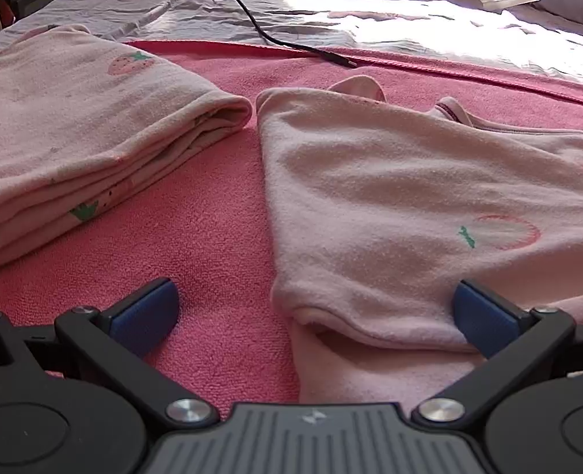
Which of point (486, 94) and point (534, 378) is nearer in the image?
point (534, 378)

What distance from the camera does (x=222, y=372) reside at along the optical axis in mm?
127

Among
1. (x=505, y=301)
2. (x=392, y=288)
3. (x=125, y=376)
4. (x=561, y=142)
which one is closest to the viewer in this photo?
(x=125, y=376)

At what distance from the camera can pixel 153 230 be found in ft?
0.56

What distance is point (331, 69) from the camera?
1.039ft

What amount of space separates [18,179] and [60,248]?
3.4 cm

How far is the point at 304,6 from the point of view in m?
0.49

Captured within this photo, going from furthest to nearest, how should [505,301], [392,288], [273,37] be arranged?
[273,37] → [392,288] → [505,301]

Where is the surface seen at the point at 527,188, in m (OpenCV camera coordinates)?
(0.117, -0.022, 0.191)

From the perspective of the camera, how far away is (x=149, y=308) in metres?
0.12

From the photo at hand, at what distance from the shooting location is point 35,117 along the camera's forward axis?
180 millimetres

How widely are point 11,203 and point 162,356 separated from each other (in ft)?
0.26

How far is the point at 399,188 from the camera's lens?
18.1cm

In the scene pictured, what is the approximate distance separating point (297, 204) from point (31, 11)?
179.7 cm

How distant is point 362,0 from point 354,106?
0.42 m

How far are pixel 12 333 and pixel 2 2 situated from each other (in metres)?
1.73

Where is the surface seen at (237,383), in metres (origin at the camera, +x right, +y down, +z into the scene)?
(-0.017, 0.045, 0.125)

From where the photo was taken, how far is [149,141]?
18.5cm

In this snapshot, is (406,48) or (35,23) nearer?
(406,48)

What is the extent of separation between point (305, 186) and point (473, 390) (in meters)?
0.12

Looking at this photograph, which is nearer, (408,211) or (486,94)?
(408,211)

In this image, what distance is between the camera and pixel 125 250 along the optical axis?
0.530ft

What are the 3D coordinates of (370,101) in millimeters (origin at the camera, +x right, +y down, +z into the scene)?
(40, -69, 210)
